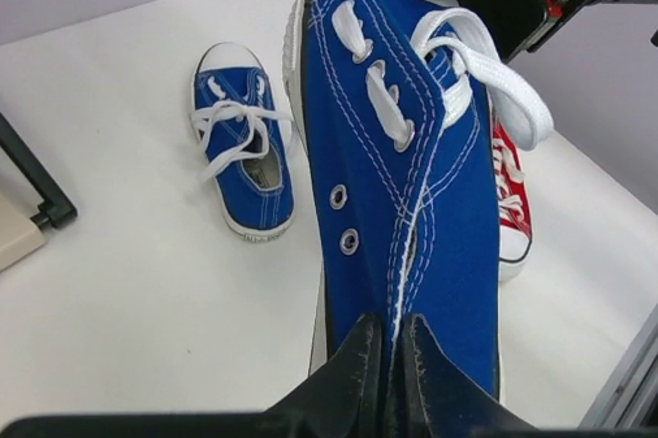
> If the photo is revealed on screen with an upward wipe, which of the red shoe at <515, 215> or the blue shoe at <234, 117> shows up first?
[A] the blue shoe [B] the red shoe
B
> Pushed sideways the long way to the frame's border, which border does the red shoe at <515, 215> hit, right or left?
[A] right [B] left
B
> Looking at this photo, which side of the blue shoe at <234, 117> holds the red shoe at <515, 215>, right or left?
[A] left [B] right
B
